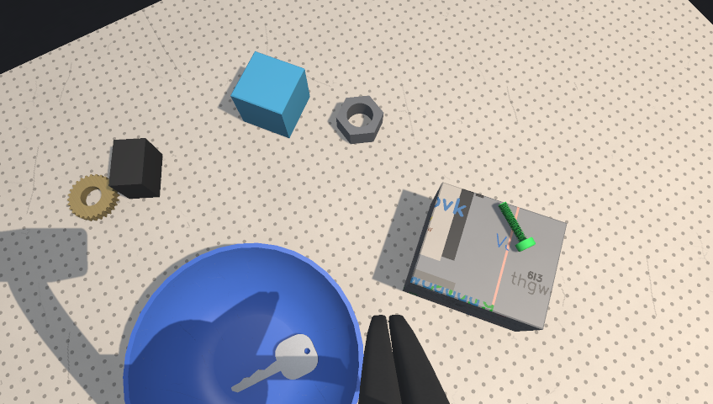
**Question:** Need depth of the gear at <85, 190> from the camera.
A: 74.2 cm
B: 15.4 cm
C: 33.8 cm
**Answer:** C: 33.8 cm

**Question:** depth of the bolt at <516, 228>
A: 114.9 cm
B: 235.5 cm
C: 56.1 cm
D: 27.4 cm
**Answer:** D: 27.4 cm

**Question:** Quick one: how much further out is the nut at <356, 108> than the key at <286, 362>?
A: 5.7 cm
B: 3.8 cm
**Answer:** A: 5.7 cm

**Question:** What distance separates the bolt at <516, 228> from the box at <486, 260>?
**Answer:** 2.7 cm

